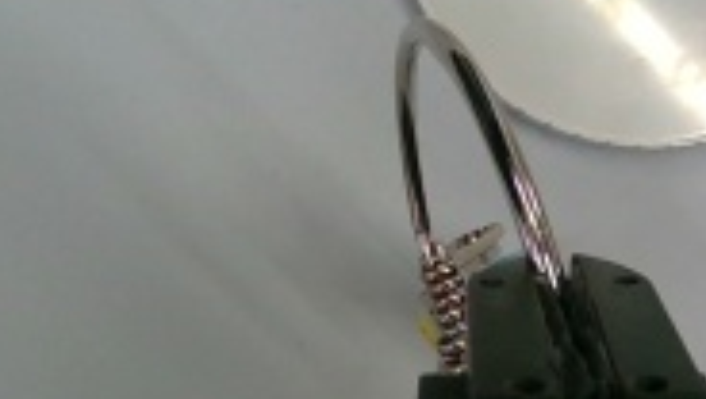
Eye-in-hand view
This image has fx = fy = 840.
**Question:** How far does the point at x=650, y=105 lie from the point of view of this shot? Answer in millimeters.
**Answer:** 264 millimetres.

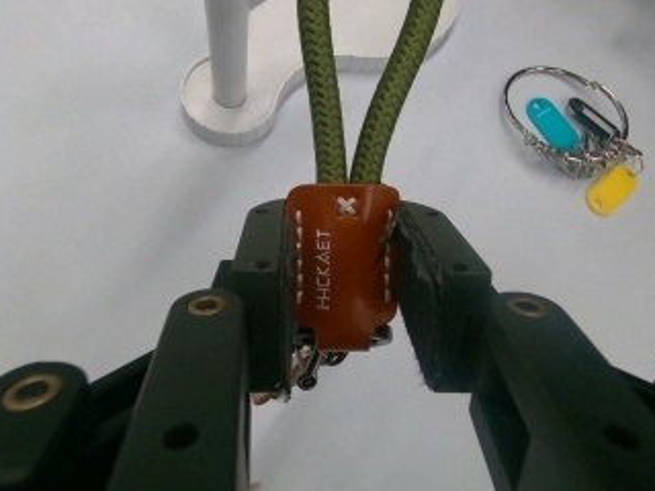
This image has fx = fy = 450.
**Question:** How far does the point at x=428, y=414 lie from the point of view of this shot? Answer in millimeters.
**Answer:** 252 millimetres.

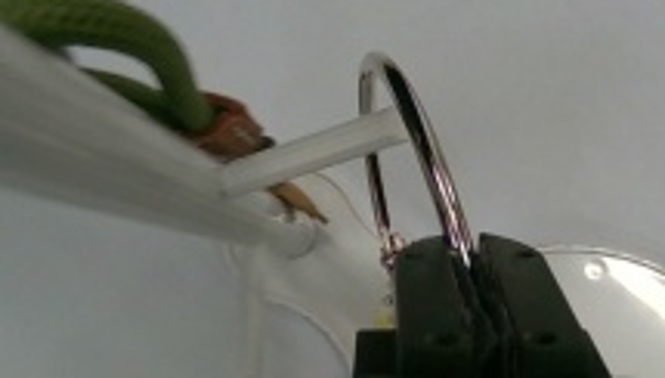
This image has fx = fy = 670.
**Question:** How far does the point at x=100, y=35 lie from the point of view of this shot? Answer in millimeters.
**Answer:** 106 millimetres.

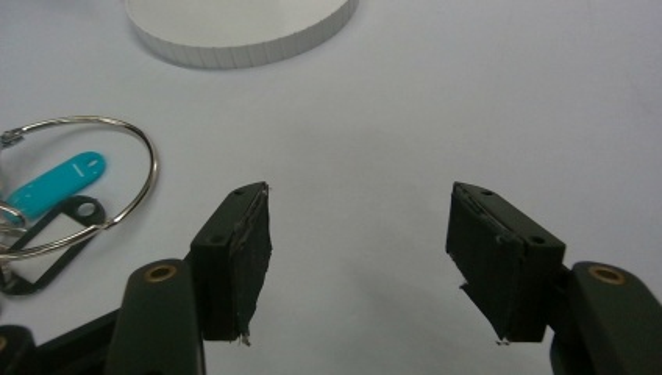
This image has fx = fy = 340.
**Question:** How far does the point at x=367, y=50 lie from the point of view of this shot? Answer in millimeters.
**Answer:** 222 millimetres.

